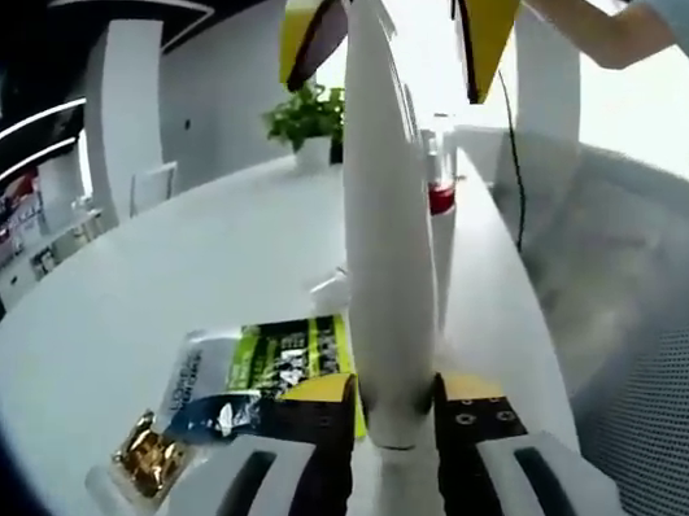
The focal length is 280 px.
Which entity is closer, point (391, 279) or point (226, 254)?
point (391, 279)

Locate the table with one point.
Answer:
(125,301)

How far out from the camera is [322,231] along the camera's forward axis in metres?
0.436

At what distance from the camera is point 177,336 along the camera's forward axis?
0.771 feet

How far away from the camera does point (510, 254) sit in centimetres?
31.1

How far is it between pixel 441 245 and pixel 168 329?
0.912 feet

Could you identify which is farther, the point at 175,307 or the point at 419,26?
the point at 419,26

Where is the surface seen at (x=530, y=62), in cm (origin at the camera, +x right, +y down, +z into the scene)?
(142.2, -161.5, 141.4)

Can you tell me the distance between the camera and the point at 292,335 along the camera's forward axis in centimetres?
22.4

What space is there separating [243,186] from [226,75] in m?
2.126

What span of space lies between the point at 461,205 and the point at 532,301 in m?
0.317

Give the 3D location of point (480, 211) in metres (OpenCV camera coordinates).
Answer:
(0.251, -0.087, 0.462)

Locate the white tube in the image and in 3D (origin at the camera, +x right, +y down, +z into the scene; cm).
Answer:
(384, 249), at (1.0, -0.2, 7.0)

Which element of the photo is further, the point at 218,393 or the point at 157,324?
the point at 157,324

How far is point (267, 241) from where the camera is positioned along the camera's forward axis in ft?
1.374

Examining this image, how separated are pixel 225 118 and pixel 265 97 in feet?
1.600

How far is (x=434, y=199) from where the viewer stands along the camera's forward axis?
12.1 centimetres

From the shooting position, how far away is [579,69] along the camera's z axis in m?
1.255

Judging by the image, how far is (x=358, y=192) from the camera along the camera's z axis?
69 mm
